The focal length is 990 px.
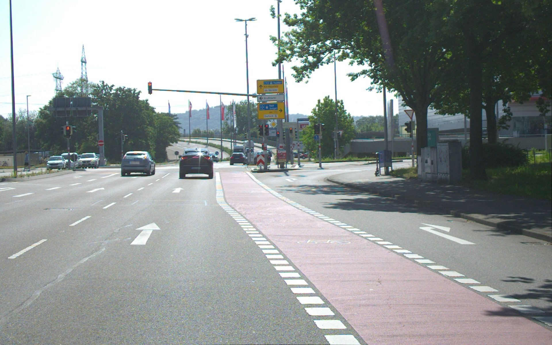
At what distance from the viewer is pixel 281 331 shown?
8.44 metres

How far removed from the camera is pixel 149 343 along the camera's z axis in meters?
7.89

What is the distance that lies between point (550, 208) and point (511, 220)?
330cm

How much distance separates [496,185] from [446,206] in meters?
8.25

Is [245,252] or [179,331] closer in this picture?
[179,331]

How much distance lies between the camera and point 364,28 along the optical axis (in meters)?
33.2

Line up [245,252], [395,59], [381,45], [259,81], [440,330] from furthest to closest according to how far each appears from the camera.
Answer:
[259,81]
[395,59]
[381,45]
[245,252]
[440,330]

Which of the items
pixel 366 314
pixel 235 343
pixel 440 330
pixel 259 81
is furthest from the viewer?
pixel 259 81

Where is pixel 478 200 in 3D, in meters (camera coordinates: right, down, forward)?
(5.62, 0.87, 27.14)

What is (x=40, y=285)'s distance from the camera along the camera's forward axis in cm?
1110

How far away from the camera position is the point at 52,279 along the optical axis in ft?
37.9

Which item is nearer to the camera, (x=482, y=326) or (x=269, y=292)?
(x=482, y=326)

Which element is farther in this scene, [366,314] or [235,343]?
[366,314]

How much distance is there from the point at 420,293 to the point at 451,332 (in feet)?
7.41

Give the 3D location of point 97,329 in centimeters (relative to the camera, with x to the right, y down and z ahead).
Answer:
(-151, 136, 843)

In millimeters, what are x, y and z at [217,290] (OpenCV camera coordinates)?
(-632, 1338, 10959)

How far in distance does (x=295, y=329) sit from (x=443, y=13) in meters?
22.5

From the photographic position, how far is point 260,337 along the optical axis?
26.8ft

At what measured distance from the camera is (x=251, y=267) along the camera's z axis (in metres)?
12.9

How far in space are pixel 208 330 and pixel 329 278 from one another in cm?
370

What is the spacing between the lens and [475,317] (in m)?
9.15

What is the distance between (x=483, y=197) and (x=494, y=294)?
18.2 m

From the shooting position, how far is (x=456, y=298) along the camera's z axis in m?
10.3
